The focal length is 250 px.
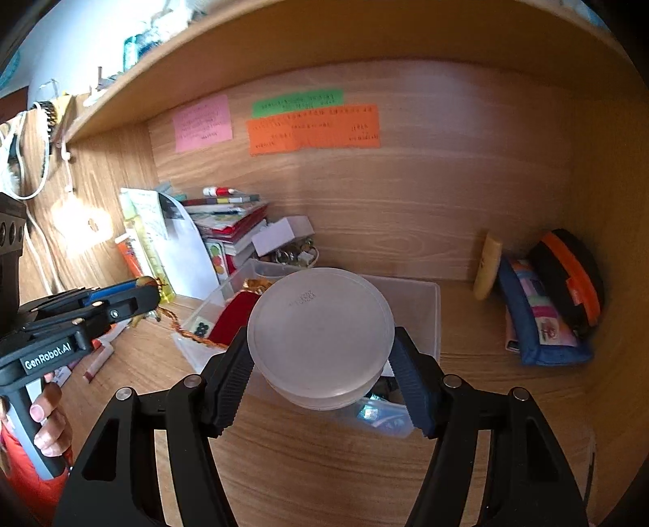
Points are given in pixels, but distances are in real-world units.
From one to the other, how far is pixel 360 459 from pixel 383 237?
313mm

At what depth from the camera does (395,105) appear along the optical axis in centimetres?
27.5

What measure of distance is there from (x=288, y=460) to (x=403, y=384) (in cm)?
17.5

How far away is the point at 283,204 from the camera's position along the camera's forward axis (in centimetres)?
40.9

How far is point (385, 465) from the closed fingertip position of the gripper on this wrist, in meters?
0.156

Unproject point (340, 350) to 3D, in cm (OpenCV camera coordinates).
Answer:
(0.8, 3.3, 9.6)

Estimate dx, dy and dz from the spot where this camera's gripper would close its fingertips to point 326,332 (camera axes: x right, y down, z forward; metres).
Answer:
(0.001, -0.010, -0.027)

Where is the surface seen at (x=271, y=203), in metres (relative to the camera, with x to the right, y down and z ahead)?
(-0.087, -0.111, 0.414)

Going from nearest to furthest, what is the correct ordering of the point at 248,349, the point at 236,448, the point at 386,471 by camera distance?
the point at 248,349, the point at 386,471, the point at 236,448

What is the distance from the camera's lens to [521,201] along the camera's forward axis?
0.277m

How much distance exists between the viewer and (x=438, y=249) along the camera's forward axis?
36.7cm

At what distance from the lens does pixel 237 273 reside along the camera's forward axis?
322mm

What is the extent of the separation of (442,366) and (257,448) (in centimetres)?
22.1

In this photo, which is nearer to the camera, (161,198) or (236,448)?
(236,448)

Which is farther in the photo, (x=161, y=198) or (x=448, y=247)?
(x=448, y=247)

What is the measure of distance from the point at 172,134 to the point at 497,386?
0.667 m

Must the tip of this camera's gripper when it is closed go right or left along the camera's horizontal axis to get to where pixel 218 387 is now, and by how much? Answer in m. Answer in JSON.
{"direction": "left", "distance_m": 0.037}

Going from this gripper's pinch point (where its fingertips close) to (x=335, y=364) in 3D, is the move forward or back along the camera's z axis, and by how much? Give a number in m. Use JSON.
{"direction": "back", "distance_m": 0.036}

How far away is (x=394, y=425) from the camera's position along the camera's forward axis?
17.5cm

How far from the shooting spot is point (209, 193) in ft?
1.373

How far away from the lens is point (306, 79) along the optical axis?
284 millimetres

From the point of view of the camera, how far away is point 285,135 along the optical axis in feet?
1.129

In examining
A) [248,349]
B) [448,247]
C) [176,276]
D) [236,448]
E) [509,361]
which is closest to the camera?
[248,349]

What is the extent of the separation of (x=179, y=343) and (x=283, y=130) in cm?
32.7

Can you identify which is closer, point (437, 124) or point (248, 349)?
point (248, 349)

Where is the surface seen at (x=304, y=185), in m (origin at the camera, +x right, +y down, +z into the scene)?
(-0.027, -0.131, 0.381)

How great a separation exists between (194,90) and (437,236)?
1.482 ft
